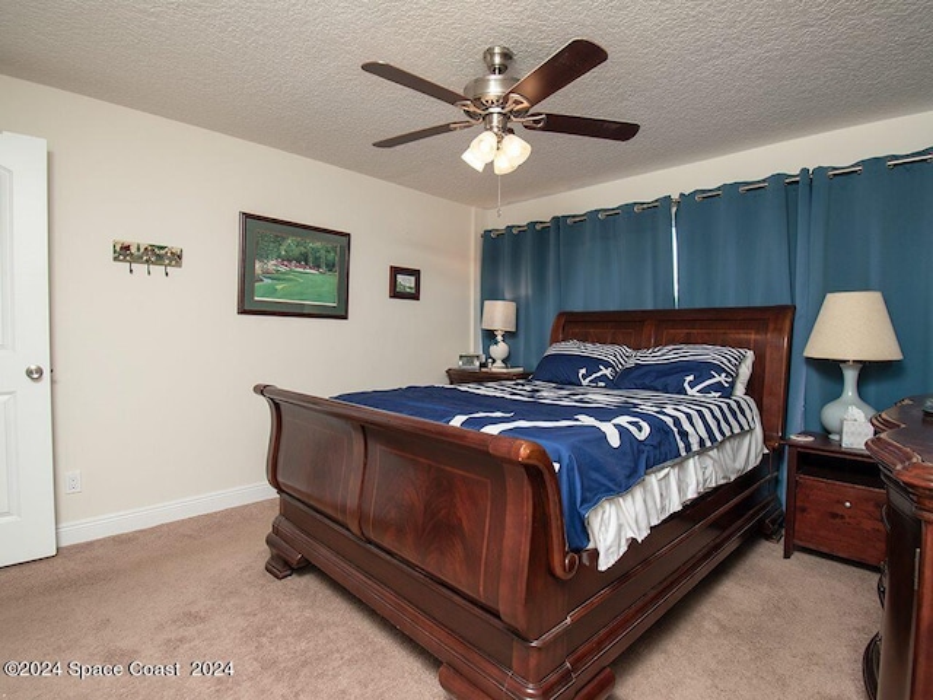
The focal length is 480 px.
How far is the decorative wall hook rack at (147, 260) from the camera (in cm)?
282.2
